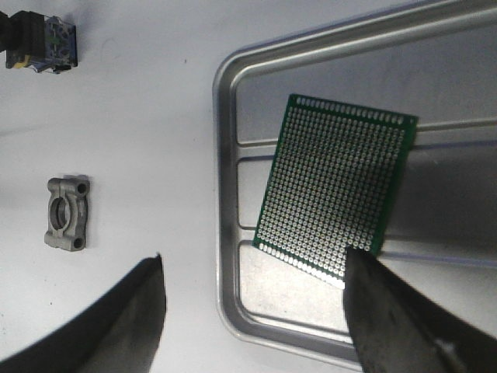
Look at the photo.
If the camera turned away from the thin green circuit board near (340, 157) by mistake, from which edge of the view would the thin green circuit board near (340, 157) leave, right or left? right
Suppose the lens faces north horizontally: is the shallow silver-grey metal tray near (422, 60) more to the west or east of the image centre? east
